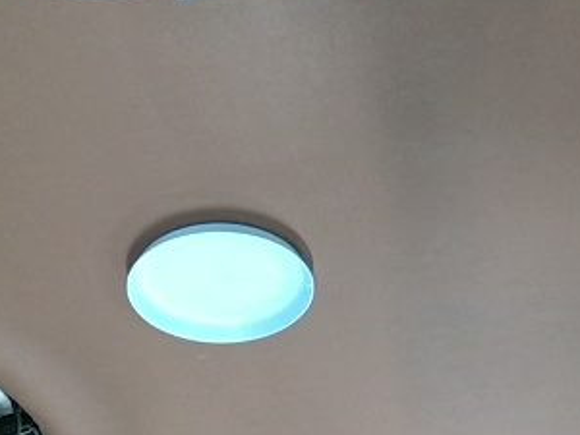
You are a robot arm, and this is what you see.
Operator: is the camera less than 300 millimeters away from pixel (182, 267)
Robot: no
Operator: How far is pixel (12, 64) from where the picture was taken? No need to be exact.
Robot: around 566 millimeters
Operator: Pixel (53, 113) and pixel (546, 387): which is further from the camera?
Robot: pixel (546, 387)
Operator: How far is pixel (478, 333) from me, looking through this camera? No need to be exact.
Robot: around 868 millimeters
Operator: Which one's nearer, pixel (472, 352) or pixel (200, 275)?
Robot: pixel (200, 275)
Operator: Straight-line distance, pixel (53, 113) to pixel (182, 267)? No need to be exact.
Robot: around 205 millimeters
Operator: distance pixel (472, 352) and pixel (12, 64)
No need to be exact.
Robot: around 607 millimeters
